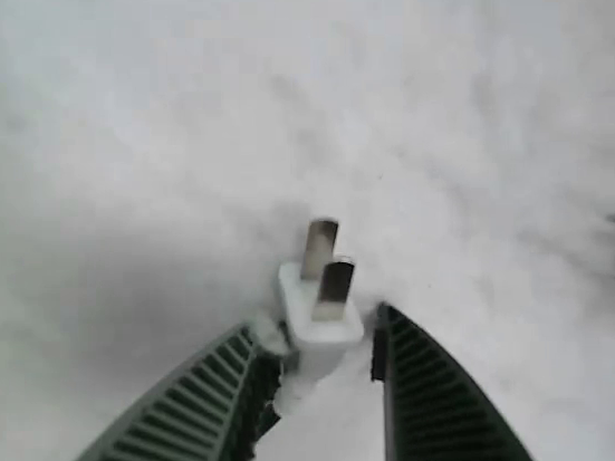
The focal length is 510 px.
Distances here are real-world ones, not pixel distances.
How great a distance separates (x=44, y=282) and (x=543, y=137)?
4.77 inches

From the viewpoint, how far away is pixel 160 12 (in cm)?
9.8

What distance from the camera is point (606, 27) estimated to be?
0.098 meters

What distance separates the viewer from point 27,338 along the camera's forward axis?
5.24 inches

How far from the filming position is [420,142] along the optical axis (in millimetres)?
108

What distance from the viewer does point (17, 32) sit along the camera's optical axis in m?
0.099

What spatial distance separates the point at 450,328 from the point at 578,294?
0.106ft

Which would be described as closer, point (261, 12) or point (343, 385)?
point (261, 12)

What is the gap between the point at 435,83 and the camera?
10.3 centimetres

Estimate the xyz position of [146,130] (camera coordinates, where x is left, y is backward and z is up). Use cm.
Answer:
(3.5, -10.8, 2.2)

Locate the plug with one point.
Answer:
[317,311]

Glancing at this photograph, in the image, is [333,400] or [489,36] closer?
[489,36]

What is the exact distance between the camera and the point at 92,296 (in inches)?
5.03

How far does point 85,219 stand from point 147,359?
0.043m

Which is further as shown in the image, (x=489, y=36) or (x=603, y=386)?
(x=603, y=386)

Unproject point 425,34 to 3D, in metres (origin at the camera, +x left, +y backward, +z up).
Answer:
(-0.023, -0.099, 0.038)

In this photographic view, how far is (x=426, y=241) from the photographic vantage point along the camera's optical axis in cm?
11.8

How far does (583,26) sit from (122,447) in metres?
0.113
